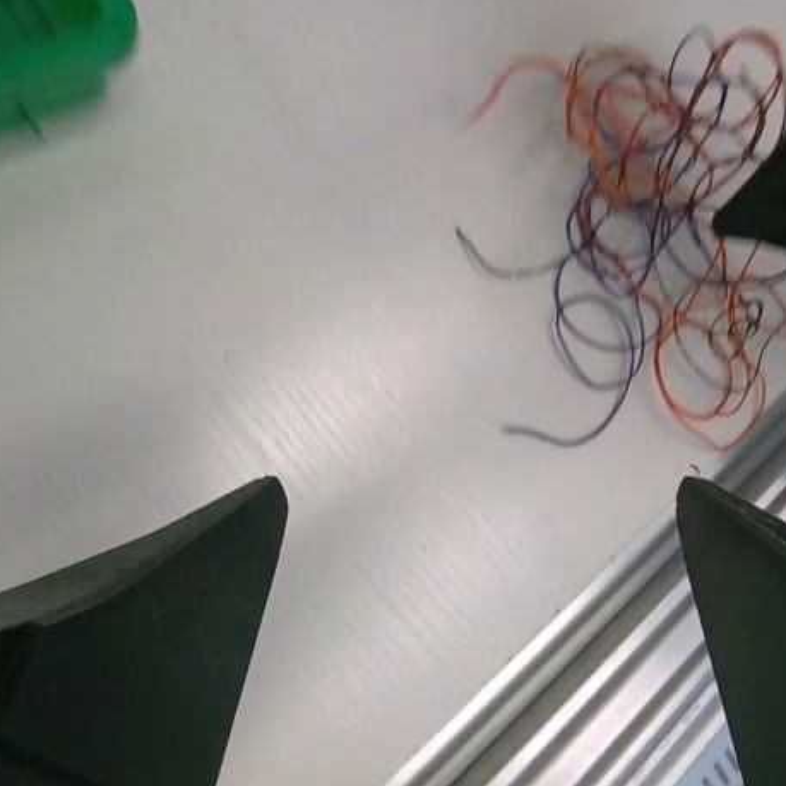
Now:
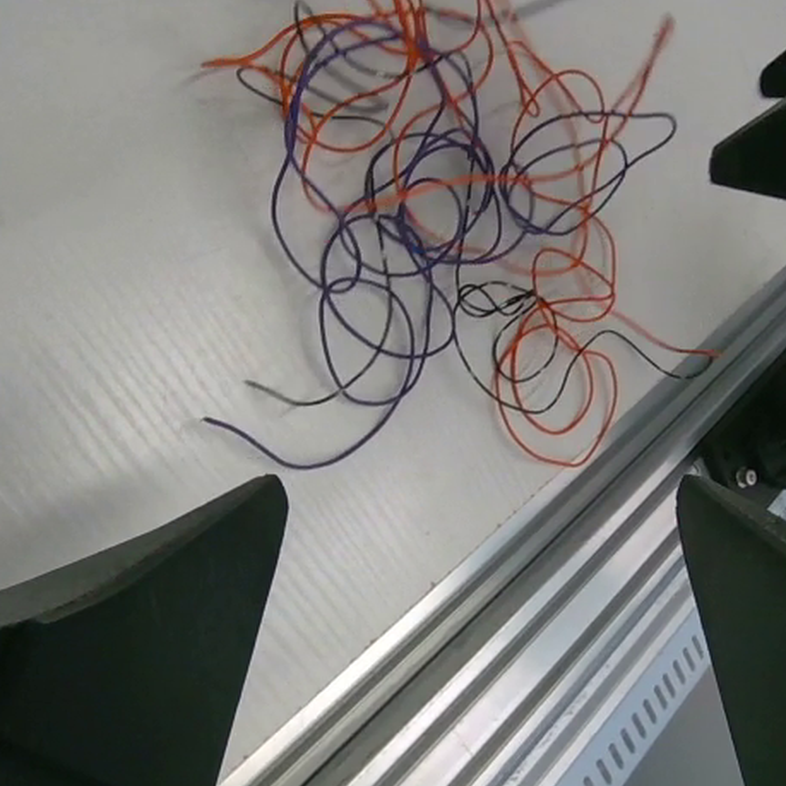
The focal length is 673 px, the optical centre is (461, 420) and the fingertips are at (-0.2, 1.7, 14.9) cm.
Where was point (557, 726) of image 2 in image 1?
[674, 732]
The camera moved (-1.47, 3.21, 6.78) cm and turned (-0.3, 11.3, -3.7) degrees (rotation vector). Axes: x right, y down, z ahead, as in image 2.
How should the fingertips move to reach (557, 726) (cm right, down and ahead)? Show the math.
Match in image 1: (674, 732)
Lens distortion: too large to triangulate
Depth by eye ~ 34.7 cm
Right of the camera ~ 5.1 cm
Down from the camera ~ 15.9 cm
Offset = (right, down, depth) - fingertips = (5.1, 15.9, 34.7) - (-0.2, 1.7, 14.9) = (5.3, 14.2, 19.8) cm
Between the fingers? no
